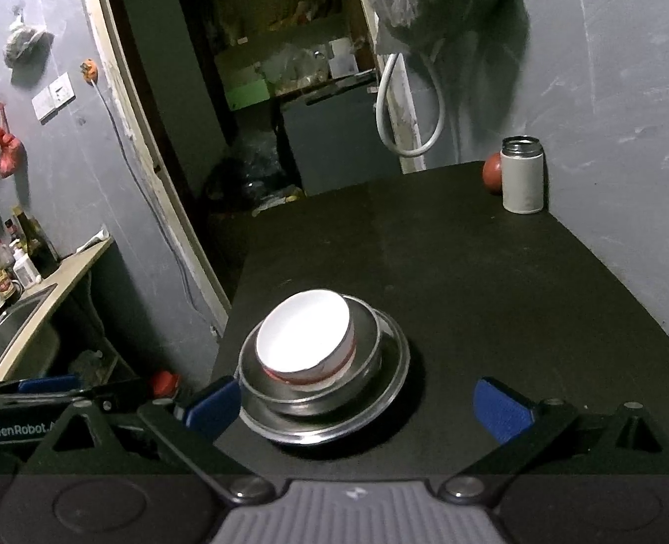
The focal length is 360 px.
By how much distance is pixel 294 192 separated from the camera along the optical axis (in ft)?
6.31

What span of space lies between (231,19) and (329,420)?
7.267ft

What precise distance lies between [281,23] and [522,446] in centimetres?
226.0

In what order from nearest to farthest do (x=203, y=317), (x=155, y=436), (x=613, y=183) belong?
(x=155, y=436) < (x=613, y=183) < (x=203, y=317)

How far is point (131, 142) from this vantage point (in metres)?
0.91

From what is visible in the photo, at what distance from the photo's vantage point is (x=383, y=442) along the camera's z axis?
27.6cm

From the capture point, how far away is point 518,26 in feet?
1.30

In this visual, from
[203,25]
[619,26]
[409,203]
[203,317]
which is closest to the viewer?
[619,26]

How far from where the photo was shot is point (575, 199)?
1.353ft

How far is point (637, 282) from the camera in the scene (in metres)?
0.30

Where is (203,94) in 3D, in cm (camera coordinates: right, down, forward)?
(-77.4, -103.2, 187.0)

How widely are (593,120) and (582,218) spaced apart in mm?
141

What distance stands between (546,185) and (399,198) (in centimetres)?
26.7

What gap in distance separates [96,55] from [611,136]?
1191 millimetres

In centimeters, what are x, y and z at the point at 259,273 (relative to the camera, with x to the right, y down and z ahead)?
(-11.7, 0.3, 56.4)

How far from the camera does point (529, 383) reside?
0.906 ft

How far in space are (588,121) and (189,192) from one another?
1.13m

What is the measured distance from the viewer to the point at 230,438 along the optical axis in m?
0.32

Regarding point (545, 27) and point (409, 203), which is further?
point (409, 203)

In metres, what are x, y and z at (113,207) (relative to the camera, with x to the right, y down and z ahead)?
(-0.704, -0.211, 1.002)

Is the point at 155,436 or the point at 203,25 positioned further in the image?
the point at 203,25

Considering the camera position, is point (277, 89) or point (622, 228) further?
point (277, 89)

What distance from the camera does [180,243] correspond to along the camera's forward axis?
110.2 centimetres
